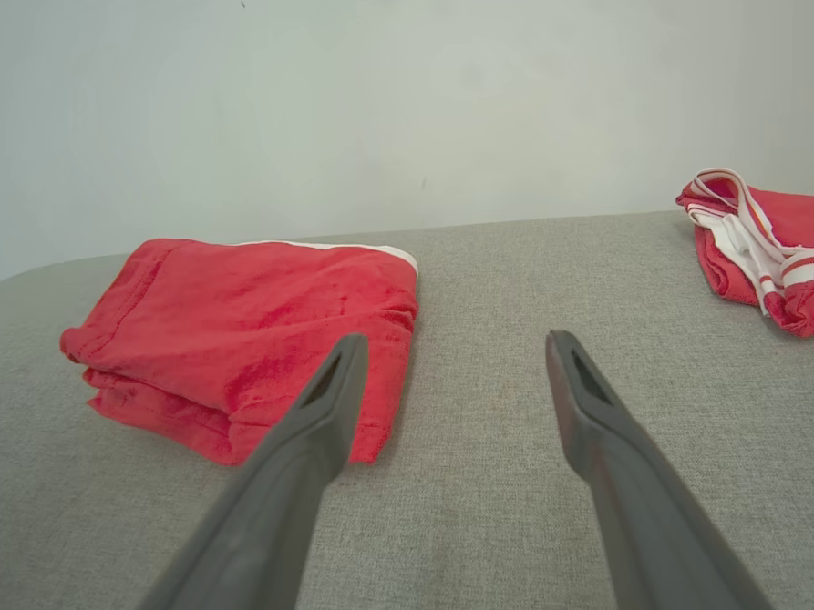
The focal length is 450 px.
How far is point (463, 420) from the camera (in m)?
0.232
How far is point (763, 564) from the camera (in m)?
0.163
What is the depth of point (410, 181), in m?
0.641
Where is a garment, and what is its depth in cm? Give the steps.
Location: (214, 325)
Opposite edges: (60, 348), (407, 357)
Size in the image = sqrt((407 - 60)^2 + (357 - 348)^2) = 347 px
True size: about 17.2 cm
Distance = focal length * true size / size in the image = 450 * 17.2 / 347 = 22.3 cm
